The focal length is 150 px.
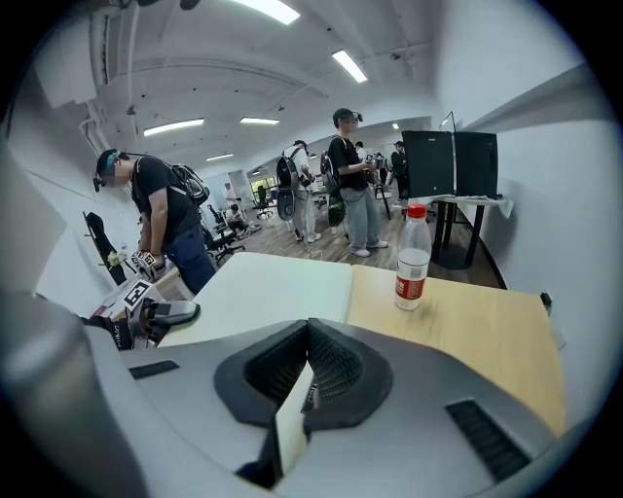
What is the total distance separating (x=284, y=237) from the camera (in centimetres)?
290.2

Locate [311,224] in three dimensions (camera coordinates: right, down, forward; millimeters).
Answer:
(45, -337, 2298)

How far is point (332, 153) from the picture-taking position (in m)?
1.213

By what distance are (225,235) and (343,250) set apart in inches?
78.15

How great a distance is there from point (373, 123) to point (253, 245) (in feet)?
14.230

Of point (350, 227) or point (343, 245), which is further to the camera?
point (343, 245)

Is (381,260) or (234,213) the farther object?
(234,213)

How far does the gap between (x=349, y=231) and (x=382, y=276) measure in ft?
4.186

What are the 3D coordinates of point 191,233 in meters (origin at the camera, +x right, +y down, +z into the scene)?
(-0.819, -0.081, 0.865)

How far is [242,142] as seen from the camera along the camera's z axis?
4.752 metres

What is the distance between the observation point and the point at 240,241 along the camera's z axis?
11.195 feet

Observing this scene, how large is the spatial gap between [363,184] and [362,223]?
405mm

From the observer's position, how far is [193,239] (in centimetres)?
86.8

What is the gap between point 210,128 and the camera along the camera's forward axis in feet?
11.582

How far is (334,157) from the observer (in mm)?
1209

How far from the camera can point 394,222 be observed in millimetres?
2350

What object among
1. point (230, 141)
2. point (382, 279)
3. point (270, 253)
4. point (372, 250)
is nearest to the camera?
point (382, 279)

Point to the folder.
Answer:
(262, 292)
